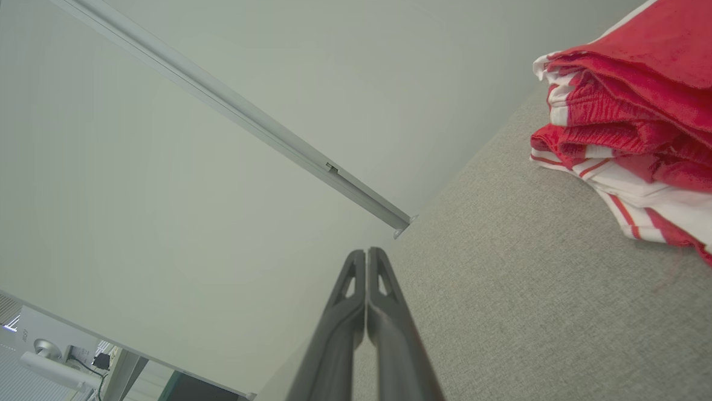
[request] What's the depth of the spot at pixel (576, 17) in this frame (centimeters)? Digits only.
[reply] 60.1
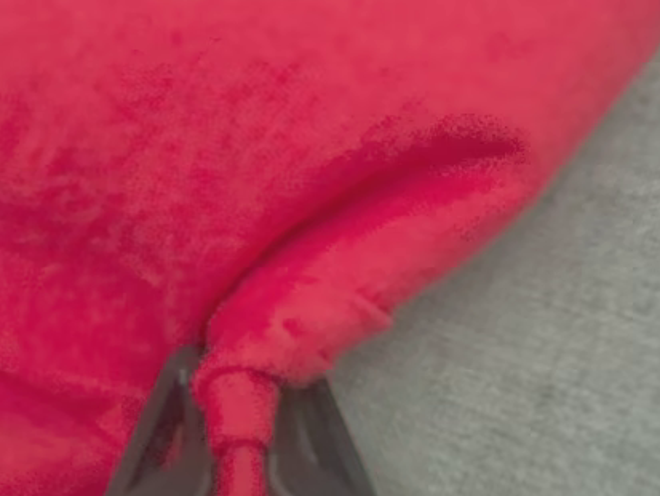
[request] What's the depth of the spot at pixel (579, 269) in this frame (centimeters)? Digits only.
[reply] 10.9
